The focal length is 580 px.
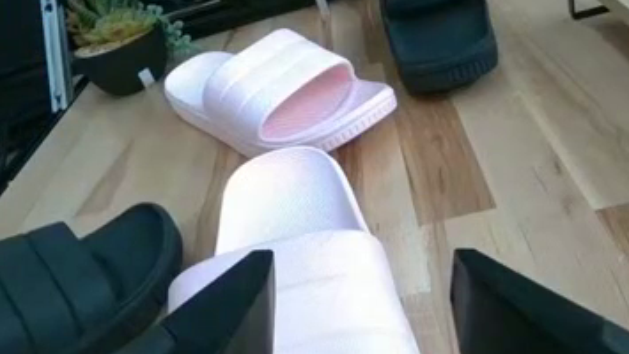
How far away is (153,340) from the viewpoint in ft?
0.228

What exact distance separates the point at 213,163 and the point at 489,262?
14.49 inches

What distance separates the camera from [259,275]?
9.2 cm

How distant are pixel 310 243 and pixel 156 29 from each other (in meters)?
0.463

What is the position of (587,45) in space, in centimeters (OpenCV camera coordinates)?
(20.5, -9.9, 42.8)

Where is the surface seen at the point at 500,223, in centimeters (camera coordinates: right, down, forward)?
(9.8, 2.5, 30.3)

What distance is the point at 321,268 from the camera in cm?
21.8

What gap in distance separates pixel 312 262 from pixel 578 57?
0.302 meters

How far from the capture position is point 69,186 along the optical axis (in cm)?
49.1

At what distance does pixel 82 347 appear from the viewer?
0.257m

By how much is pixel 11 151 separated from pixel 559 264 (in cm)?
54.8

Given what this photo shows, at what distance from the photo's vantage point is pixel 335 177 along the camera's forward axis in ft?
1.063

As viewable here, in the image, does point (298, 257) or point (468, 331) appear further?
point (298, 257)

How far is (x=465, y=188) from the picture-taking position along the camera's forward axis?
33.6cm

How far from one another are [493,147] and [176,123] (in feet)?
0.976

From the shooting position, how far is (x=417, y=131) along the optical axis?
0.398 m

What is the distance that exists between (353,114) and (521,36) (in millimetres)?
182

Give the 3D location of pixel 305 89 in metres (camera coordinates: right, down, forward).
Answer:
(-0.006, -0.063, 0.413)

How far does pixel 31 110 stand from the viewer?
0.692m

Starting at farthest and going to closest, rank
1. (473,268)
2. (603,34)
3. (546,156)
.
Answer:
(603,34) > (546,156) > (473,268)

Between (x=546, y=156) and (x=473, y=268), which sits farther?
(x=546, y=156)

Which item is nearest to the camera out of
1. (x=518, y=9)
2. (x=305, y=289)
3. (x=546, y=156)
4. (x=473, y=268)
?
(x=473, y=268)

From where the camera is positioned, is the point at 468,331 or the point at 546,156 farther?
the point at 546,156
